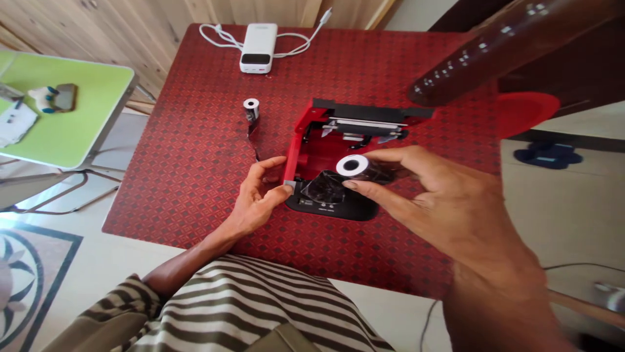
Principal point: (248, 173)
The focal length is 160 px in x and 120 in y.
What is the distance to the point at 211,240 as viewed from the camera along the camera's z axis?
230mm

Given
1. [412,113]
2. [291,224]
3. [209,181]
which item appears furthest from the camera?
[209,181]

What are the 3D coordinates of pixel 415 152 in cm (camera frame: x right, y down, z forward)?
(14.2, -2.4, 13.3)

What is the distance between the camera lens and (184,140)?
34.9cm

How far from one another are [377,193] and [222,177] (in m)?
0.249

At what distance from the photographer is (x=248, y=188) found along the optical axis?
220mm

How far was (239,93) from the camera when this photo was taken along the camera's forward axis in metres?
0.365

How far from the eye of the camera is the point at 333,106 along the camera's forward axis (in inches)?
6.46

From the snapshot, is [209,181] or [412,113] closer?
[412,113]

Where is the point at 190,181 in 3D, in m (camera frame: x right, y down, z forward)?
(-0.121, 0.019, 0.327)

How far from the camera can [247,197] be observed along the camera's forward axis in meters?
0.217

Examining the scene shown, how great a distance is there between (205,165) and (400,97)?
46.2cm

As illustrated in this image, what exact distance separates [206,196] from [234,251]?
15.1cm

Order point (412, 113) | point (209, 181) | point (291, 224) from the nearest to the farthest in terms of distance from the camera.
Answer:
point (412, 113) → point (291, 224) → point (209, 181)

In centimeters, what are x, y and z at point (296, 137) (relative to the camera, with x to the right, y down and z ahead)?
(7.4, -7.6, 24.2)

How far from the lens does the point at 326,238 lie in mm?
286

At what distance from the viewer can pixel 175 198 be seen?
1.060ft

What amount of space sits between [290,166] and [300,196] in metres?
0.060

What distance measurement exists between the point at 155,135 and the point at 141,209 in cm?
21.6

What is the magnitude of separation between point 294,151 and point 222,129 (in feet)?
0.627

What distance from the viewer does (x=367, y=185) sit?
0.551 ft
